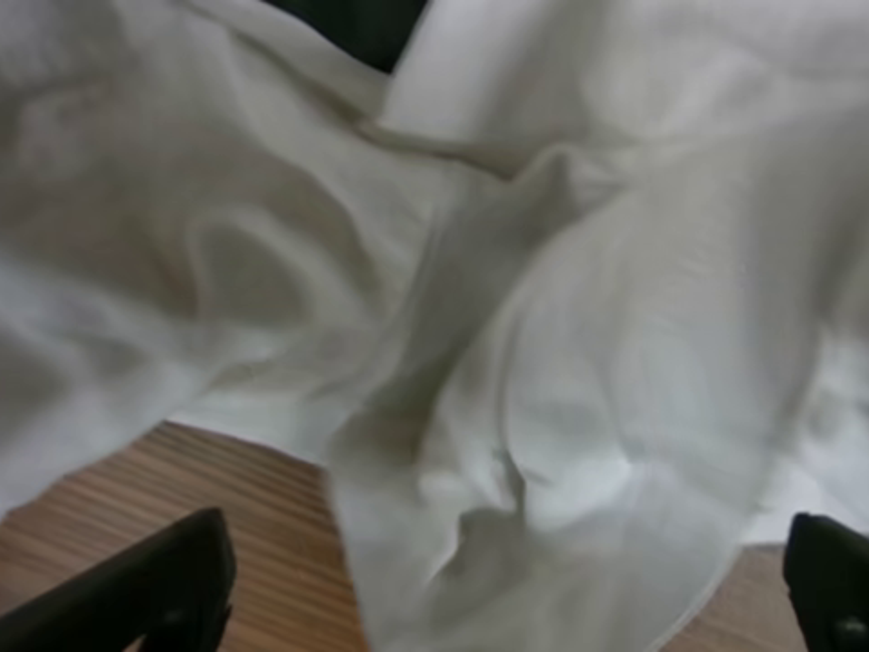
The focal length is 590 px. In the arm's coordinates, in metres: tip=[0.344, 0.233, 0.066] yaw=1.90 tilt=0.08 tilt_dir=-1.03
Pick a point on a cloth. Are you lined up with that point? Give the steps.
Cloth: at (641, 279)
Going straight down, the gripper lands at: (544, 328)
Offset right in the image ≈ 0.026 m
Offset up in the image ≈ 0.015 m
Image right, in the arm's axes = (cos(yaw), sin(yaw)) = (cos(1.90), sin(1.90)) = (-0.323, 0.946)
Image up, in the arm's axes = (-sin(yaw), cos(yaw)) = (-0.946, -0.323)
Move = offset right × image right + offset up × image up = 0.026 × (-0.323, 0.946) + 0.015 × (-0.946, -0.323) = (-0.023, 0.020) m
Goal = tip + move = (0.344, 0.233) + (-0.023, 0.020) = (0.321, 0.253) m
Length of the move = √((-0.023)² + 0.020²) = 0.030 m
Lined up (within 0.02 m)? 0.030 ≥ 0.02, so no
